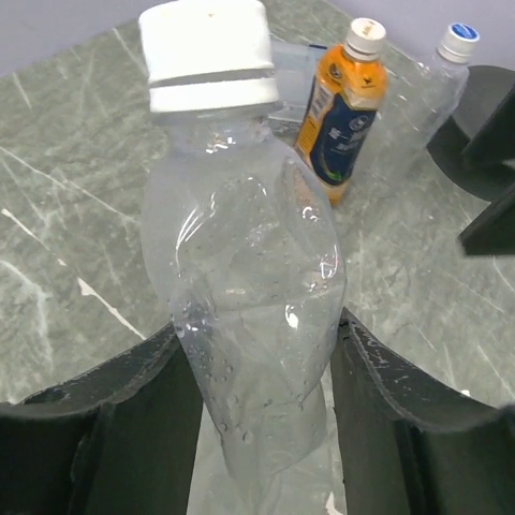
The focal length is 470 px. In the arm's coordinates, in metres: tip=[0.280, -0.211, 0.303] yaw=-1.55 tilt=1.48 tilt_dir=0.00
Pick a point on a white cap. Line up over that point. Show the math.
White cap: at (205, 38)
Where the gripper would land: (271, 314)
Offset right in the picture: about -0.026 m
Offset up in the picture: about 0.027 m
Picture right, in the arm's axes = (cos(yaw), sin(yaw)) = (cos(-1.55), sin(-1.55)) = (0.021, -1.000)
Picture up, in the arm's axes = (-sin(yaw), cos(yaw)) = (1.000, 0.021)
Move = offset right * picture right + offset up * picture up = -0.026 * (0.021, -1.000) + 0.027 * (1.000, 0.021) = (0.026, 0.027) m
Goal = tip + move = (0.280, -0.211) + (0.026, 0.027) = (0.306, -0.184) m
Length of the move = sqrt(0.026^2 + 0.027^2) = 0.037 m
Lined up before moving (within 0.02 m)? 0.037 >= 0.02, so no
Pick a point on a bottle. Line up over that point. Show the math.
Bottle: at (350, 77)
Where the gripper would land: (271, 314)
Offset right in the picture: about 0.072 m
Offset up in the picture: about 0.270 m
Picture right, in the arm's axes = (cos(yaw), sin(yaw)) = (cos(-1.55), sin(-1.55)) = (0.021, -1.000)
Picture up, in the arm's axes = (-sin(yaw), cos(yaw)) = (1.000, 0.021)
Move = offset right * picture right + offset up * picture up = 0.072 * (0.021, -1.000) + 0.270 * (1.000, 0.021) = (0.272, -0.066) m
Goal = tip + move = (0.280, -0.211) + (0.272, -0.066) = (0.552, -0.277) m
Length of the move = sqrt(0.272^2 + (-0.066)^2) = 0.280 m
Lined up before moving (within 0.02 m)? 0.280 >= 0.02, so no
